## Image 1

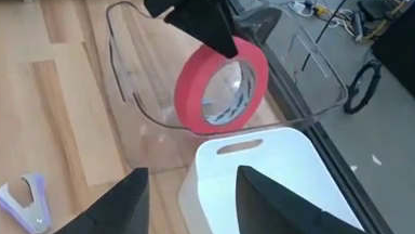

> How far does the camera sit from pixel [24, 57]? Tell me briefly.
Around 16.0 inches.
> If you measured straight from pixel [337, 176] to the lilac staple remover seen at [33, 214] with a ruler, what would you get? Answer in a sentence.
I'd say 14.2 inches.
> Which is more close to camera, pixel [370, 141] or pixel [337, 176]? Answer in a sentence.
That would be pixel [337, 176].
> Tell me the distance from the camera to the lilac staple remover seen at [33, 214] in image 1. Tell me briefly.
Maybe 11.7 inches.
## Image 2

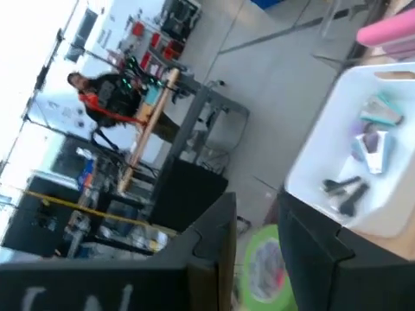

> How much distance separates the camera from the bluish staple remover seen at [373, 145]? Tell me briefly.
Roughly 14.1 inches from the viewpoint.
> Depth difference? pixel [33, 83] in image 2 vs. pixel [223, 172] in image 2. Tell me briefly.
Approximately 33.9 inches.
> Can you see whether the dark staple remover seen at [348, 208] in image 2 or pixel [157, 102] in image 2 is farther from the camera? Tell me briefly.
pixel [157, 102] in image 2
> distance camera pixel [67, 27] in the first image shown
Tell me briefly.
Maybe 18.1 inches.
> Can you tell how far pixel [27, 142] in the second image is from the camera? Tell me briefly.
Looks like 146.1 inches.
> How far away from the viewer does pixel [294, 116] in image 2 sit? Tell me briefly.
Around 83.7 inches.
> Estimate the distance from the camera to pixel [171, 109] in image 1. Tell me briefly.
About 17.6 inches from the camera.
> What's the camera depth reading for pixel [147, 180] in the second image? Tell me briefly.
Roughly 124.3 inches from the viewpoint.
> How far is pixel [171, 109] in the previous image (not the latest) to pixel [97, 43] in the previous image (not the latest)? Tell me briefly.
Roughly 5.4 inches in a straight line.
